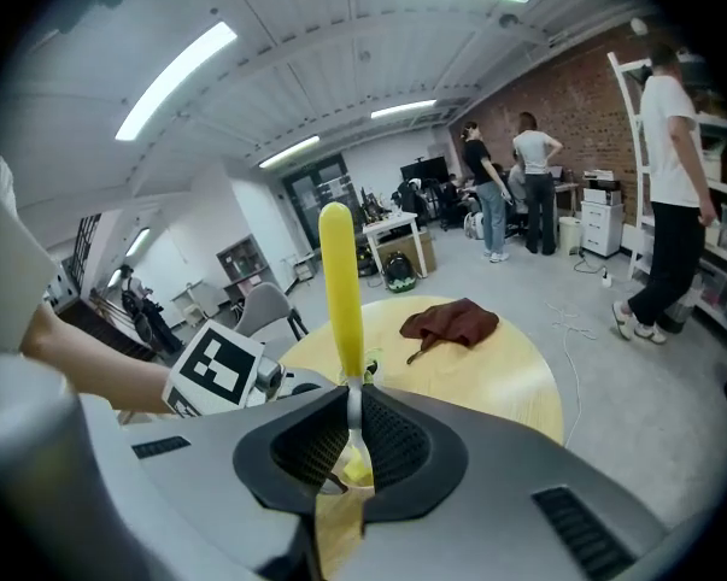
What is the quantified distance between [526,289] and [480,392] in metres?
1.696

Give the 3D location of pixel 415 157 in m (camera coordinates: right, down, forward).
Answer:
(1.270, -3.253, 3.813)

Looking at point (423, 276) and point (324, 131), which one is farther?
point (324, 131)

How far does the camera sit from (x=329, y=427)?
0.256ft

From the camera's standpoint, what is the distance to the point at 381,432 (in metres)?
0.078

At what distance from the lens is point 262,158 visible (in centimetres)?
268.6

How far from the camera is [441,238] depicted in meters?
3.249

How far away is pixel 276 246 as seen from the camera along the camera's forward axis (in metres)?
3.224

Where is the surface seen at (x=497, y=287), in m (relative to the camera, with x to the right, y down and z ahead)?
(1.269, -0.034, 1.511)

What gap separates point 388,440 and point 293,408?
48mm

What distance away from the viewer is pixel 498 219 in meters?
1.741

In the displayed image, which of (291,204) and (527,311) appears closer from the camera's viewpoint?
(527,311)

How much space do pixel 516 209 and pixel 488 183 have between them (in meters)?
0.822

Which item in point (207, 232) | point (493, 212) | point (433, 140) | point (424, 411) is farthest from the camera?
point (433, 140)

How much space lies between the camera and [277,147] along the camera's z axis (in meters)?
2.637

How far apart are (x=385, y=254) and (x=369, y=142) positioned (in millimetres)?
3528

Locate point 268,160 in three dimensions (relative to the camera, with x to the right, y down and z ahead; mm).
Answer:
(-1651, -2282, 2587)

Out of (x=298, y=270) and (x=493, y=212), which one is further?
(x=298, y=270)

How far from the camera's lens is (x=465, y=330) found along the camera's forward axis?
0.310m

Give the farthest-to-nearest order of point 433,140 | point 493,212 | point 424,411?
point 433,140 > point 493,212 > point 424,411

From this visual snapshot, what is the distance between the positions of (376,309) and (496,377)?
35.2 cm

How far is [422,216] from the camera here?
2.248 meters

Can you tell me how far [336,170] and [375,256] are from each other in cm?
334.4
